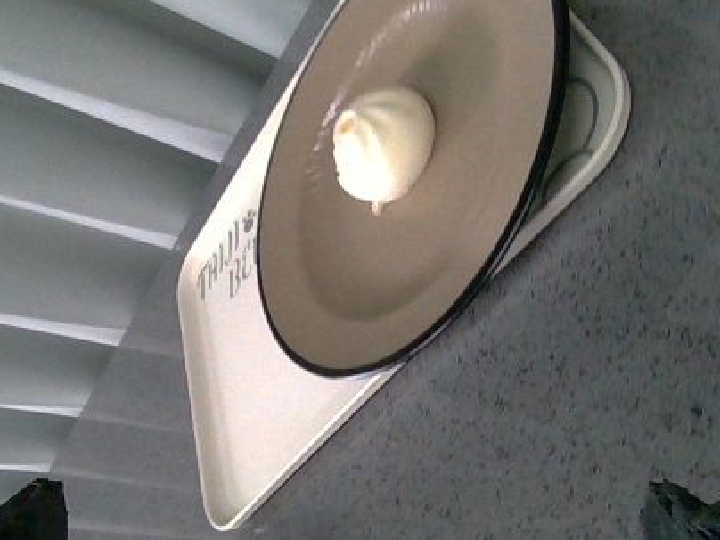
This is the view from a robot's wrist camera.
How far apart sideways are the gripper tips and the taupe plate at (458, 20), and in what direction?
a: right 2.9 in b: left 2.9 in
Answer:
a
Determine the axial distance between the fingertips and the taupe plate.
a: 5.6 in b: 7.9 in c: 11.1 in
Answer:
c
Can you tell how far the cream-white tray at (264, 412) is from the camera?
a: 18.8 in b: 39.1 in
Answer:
a
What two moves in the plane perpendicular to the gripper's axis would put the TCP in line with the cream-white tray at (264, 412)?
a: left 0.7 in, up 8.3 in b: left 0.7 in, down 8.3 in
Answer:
b
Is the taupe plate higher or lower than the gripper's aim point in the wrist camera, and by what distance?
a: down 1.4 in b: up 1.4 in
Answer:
b
